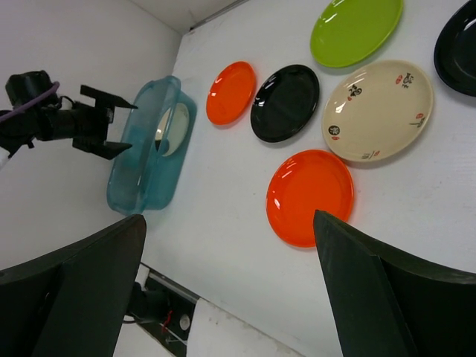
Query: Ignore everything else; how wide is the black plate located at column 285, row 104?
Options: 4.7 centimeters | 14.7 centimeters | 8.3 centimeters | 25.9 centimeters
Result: 14.7 centimeters
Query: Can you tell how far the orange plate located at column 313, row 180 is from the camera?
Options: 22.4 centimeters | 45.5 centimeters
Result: 45.5 centimeters
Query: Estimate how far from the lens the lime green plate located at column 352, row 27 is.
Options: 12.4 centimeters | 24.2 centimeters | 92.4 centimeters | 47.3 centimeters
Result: 47.3 centimeters
